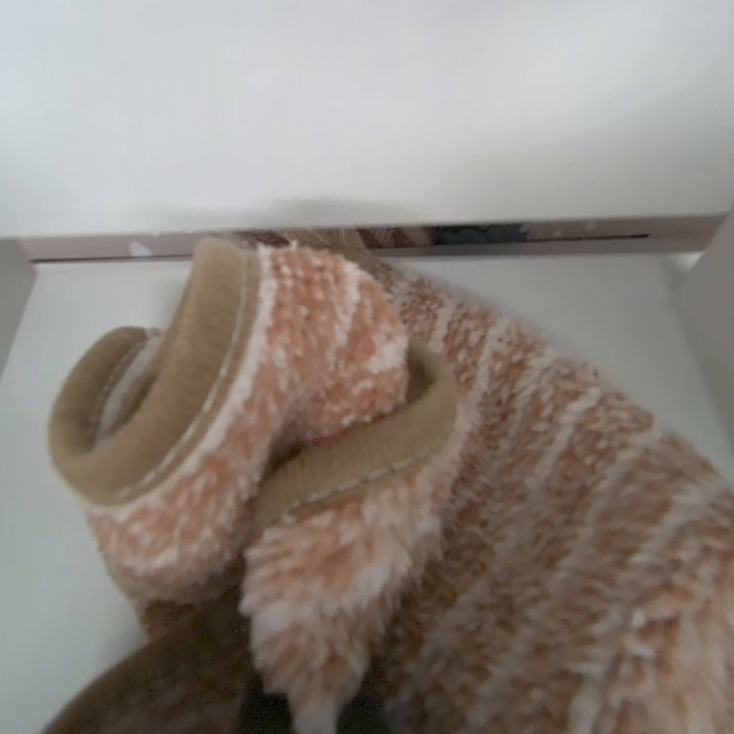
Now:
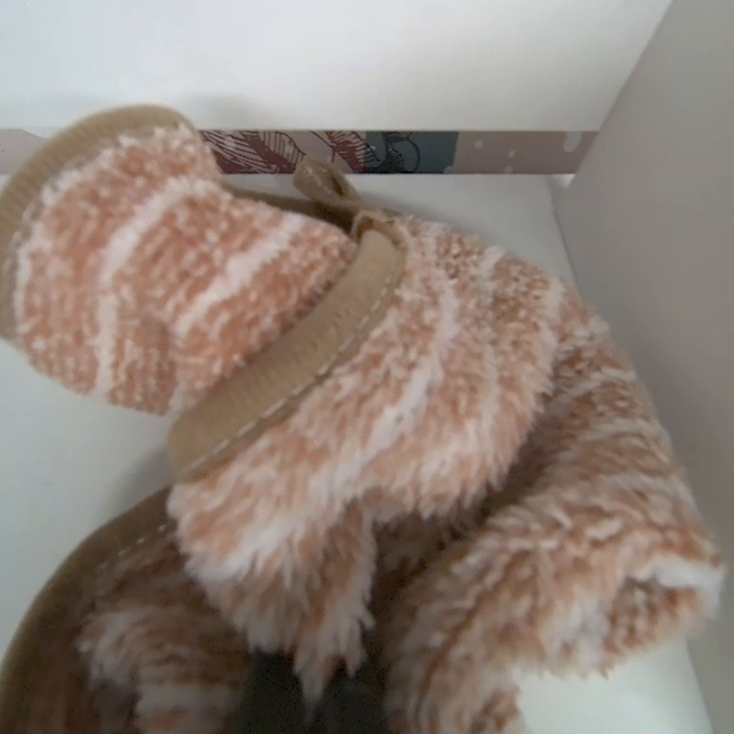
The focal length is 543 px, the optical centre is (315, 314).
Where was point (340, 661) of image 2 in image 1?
moved
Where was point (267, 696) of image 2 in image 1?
on the gripper
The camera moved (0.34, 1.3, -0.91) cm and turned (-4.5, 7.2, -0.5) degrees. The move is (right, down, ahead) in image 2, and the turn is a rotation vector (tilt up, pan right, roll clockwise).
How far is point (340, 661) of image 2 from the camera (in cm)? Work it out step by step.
Same point in image 1: it moved, so can't triangulate
Depth ≈ 7.5 cm
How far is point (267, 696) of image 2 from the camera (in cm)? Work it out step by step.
Same point in image 1: it moves with the camera, so can't triangulate
Depth ≈ 7.1 cm
